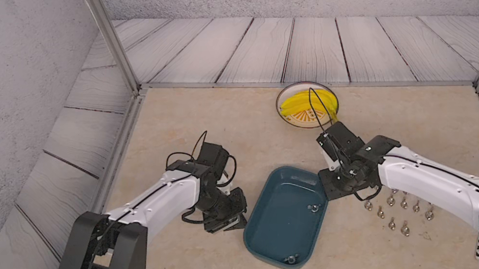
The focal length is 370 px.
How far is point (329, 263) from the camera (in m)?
0.86
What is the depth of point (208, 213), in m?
0.76
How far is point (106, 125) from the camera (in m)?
1.07
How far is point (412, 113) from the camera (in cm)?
115.6
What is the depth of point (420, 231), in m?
0.91
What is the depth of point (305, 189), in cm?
97.9
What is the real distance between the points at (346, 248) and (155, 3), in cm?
84.1
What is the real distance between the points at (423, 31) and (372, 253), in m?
0.67
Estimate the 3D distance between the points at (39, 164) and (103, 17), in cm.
45.8
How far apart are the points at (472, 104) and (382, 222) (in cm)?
54.0
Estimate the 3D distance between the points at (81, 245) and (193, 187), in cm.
20.0
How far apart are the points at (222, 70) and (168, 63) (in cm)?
17.4
